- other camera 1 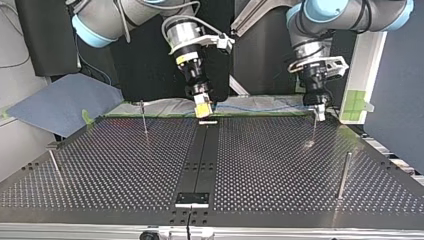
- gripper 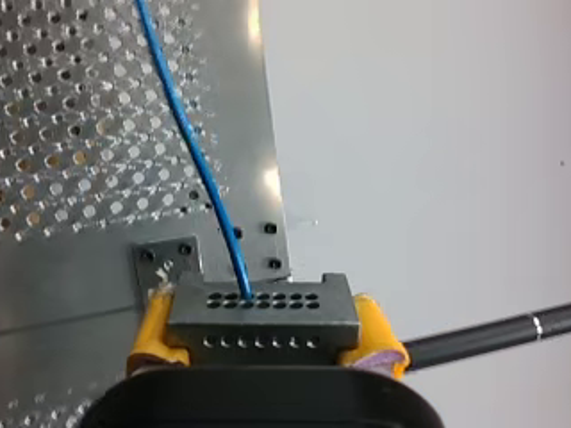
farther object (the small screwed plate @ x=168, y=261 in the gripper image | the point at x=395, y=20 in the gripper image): the point at x=395, y=20 in the gripper image
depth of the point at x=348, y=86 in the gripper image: 108.2 centimetres
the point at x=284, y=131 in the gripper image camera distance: 103.4 centimetres
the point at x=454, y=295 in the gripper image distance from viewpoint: 120.8 centimetres
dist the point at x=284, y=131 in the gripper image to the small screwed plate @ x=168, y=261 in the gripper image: 65.5 centimetres
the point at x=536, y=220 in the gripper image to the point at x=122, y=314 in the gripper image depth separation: 87.3 centimetres
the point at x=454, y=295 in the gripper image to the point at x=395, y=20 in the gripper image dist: 59.8 centimetres
